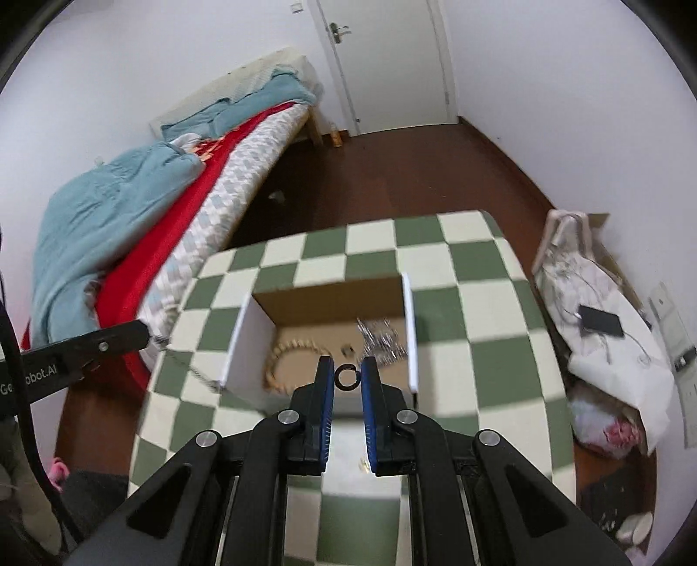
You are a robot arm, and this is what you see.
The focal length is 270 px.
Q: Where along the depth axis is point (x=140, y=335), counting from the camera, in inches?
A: 5.1 inches
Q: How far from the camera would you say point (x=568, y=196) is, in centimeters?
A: 73.6 centimeters
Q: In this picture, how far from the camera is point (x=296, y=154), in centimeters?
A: 202.8 centimeters
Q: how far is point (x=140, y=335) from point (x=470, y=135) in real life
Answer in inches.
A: 86.8 inches
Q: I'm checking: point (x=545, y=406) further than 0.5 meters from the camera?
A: Nope
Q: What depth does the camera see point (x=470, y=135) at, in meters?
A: 1.613 meters
